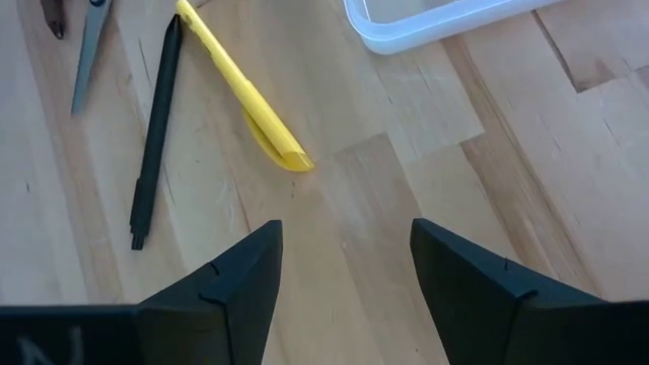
Depth-wise, the surface at (131, 223) exceeds the surface at (626, 32) by 4 centimeters.
The range from the camera to the surface at (218, 82) is 20 centimeters.
The distance separating the surface at (470, 331) and the surface at (616, 104) is roughly 14 centimeters.
Measured in 3D, the distance from the surface at (626, 32) to the surface at (115, 73) is 28 centimeters.
The estimated depth of the surface at (115, 73) from the camera is 22 centimeters.
From the viewpoint of this photo, the surface at (616, 104) is 15 centimeters away.
The surface at (470, 331) appears at a camera distance of 7 centimeters.
